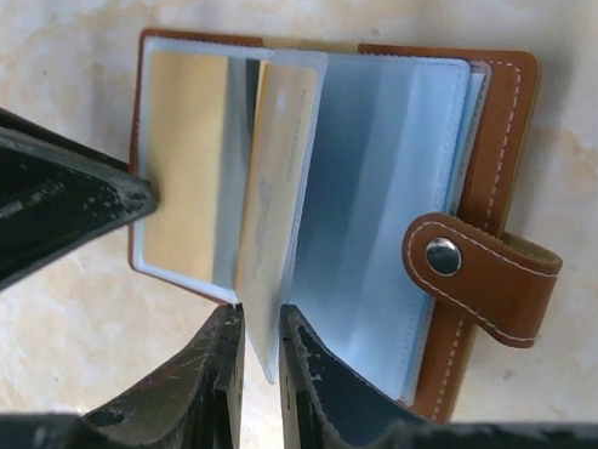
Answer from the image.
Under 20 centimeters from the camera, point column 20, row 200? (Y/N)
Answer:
Y
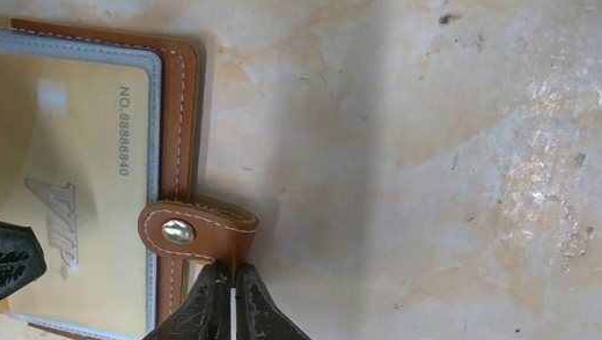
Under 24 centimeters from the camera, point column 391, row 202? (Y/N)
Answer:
Y
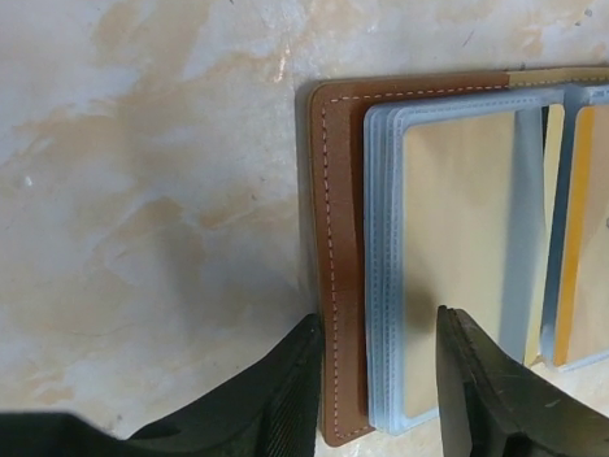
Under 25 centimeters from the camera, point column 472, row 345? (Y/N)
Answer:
Y
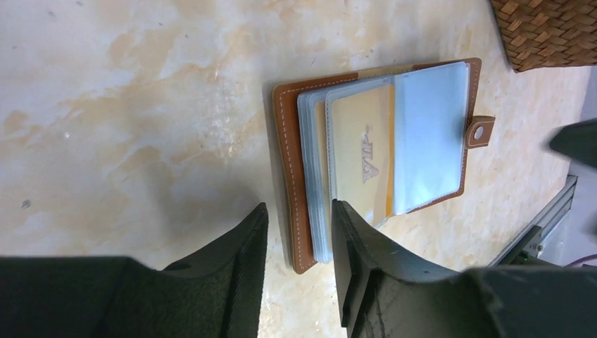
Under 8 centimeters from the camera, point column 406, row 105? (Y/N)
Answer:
N
